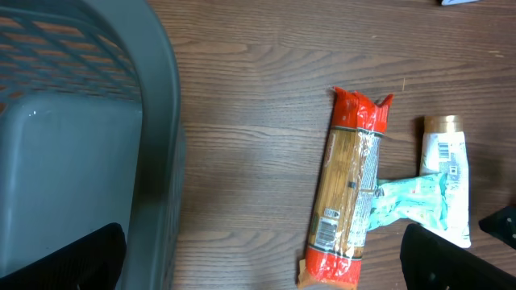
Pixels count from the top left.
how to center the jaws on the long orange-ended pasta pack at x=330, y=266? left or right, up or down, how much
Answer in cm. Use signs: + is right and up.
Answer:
[10.5, -25.1]
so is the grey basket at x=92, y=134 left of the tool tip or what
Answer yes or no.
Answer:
yes
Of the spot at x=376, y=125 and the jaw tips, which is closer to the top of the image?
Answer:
the spot at x=376, y=125
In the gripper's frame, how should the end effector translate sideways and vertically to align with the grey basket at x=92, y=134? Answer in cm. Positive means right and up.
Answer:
[-22.9, -7.0]
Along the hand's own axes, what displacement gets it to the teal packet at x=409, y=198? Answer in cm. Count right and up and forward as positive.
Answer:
[22.2, -16.7, 24.1]
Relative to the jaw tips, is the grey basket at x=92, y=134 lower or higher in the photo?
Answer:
higher
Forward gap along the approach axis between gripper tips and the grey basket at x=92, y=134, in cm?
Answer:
25.6
